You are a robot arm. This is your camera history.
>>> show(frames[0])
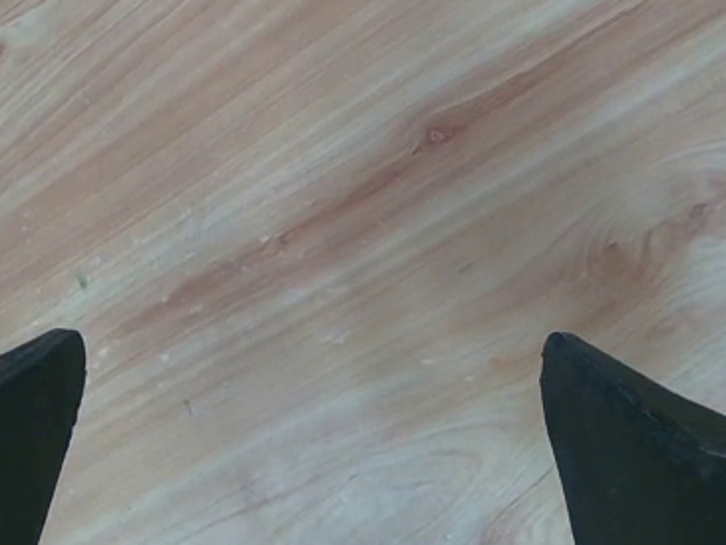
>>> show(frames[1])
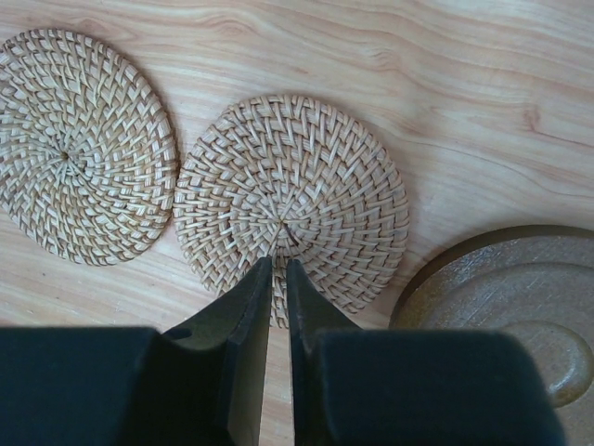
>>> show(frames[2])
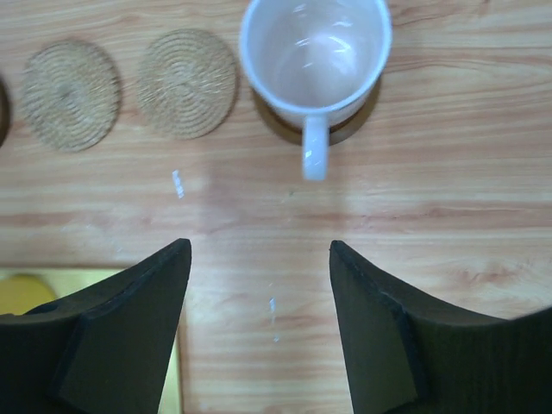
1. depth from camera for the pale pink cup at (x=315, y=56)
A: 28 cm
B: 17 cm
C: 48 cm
A
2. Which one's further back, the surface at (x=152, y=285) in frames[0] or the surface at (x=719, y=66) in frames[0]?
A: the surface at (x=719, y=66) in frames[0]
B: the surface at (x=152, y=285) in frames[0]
B
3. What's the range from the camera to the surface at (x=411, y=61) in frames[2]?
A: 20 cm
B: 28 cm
B
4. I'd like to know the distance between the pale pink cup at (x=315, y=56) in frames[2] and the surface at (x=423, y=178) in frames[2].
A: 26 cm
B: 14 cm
B
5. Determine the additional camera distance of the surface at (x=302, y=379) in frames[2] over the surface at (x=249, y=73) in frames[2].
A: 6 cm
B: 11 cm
B
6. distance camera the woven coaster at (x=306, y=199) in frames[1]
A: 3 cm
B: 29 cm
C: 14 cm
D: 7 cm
C
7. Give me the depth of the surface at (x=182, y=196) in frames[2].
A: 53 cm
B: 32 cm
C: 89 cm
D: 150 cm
B
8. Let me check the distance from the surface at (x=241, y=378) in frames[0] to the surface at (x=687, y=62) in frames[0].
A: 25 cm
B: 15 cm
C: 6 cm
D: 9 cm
B
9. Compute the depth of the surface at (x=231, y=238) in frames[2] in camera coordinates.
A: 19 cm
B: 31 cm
B
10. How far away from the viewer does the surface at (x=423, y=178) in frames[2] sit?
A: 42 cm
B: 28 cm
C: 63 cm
B
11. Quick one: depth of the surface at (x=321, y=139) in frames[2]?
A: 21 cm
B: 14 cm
A
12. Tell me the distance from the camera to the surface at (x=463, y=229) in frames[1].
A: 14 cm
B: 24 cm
A
